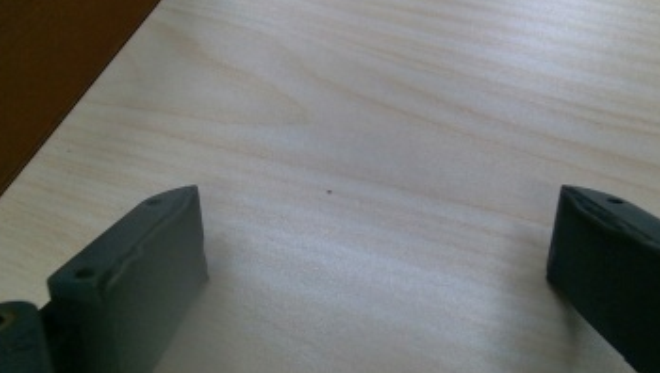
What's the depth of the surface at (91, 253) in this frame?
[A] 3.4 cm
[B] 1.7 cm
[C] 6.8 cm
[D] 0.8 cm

[C]

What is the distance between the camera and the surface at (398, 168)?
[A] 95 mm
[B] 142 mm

[B]

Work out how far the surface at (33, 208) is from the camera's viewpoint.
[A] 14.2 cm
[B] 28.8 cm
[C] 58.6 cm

[A]

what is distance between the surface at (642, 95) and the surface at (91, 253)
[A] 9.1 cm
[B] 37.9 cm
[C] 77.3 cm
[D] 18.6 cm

[D]

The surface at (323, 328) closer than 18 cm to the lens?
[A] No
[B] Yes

[B]

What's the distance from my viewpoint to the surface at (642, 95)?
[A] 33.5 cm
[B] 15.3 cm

[B]

